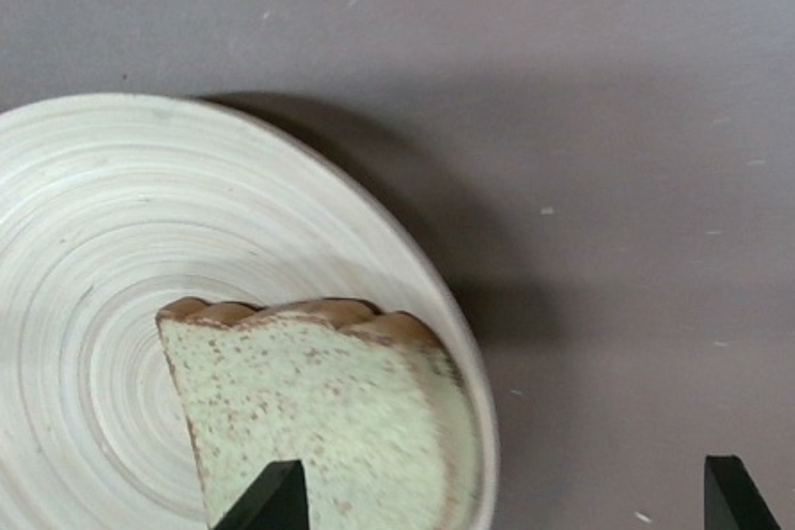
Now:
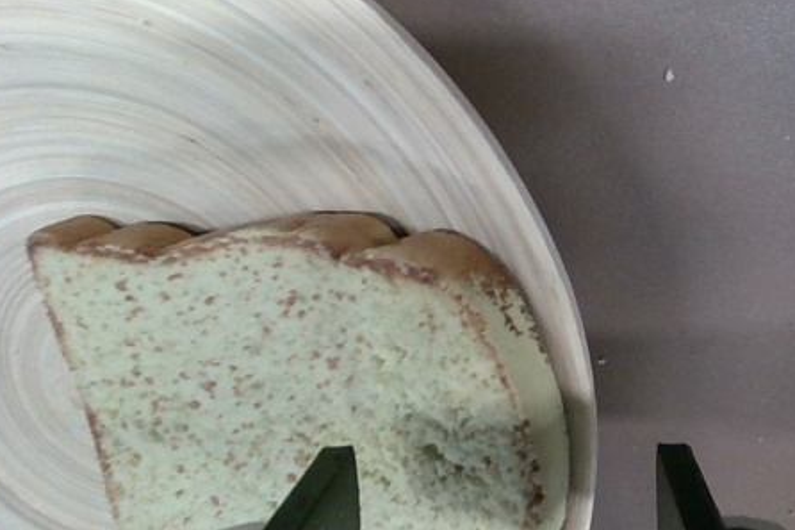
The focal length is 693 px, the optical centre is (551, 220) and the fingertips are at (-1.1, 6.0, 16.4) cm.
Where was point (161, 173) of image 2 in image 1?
[234, 272]
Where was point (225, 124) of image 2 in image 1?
[274, 245]
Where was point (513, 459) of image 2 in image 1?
[438, 449]
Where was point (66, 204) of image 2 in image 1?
[177, 290]
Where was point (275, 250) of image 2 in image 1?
[303, 324]
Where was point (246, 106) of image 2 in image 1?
[287, 236]
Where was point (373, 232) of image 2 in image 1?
[360, 313]
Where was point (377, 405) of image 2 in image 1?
[361, 417]
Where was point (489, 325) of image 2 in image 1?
[422, 370]
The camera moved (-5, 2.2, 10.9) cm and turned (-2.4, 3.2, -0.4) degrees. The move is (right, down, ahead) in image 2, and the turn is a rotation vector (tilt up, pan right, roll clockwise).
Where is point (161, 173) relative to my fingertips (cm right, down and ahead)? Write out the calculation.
In image 1: (234, 272)
Lens distortion: small
Without the rotation = (234, 272) rotated by (2.4, -3.2, 0.4) degrees = (186, 242)
Disparity in y = 242 - 173 = 69 px
Pixels from centre = 242 - 220 = 22 px
Depth = (focal length * move down - pixels from centre * move ahead) / disparity = (693 * 2.2 - 22 * 10.9) / 69 = (1524.6 - 239.8) / 69 = 1284.8 / 69 = 18.6 cm
Right of the camera = (x - centre x) * depth / focal length = (161 - 551) * 18.6 / 693 = -10.5 cm
Down from the camera = (y - centre y) * depth / focal length = (173 - 220) * 18.6 / 693 = -1.3 cm
Offset = (right, down, depth) - fingertips = (-10.5, -1.3, 18.6) - (-1.1, 6.0, 16.4) = (-9.4, -7.3, 2.2) cm
Between the fingers? no
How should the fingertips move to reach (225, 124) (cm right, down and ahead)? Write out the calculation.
In image 1: (274, 245)
Lens distortion: small
Without the rotation = (274, 245) rotated by (2.4, -3.2, 0.4) degrees = (228, 214)
Disparity in y = 214 - 124 = 90 px
Pixels from centre = 214 - 220 = -6 px
Depth = (focal length * move down - pixels from centre * move ahead) / disparity = (693 * 2.2 - (-6) * 10.9) / 90 = (1524.6 - (-65.4)) / 90 = 1590 / 90 = 17.7 cm
Right of the camera = (x - centre x) * depth / focal length = (225 - 551) * 17.7 / 693 = -8.3 cm
Down from the camera = (y - centre y) * depth / focal length = (124 - 220) * 17.7 / 693 = -2.5 cm
Offset = (right, down, depth) - fingertips = (-8.3, -2.5, 17.7) - (-1.1, 6.0, 16.4) = (-7.2, -8.5, 1.3) cm
Between the fingers? no
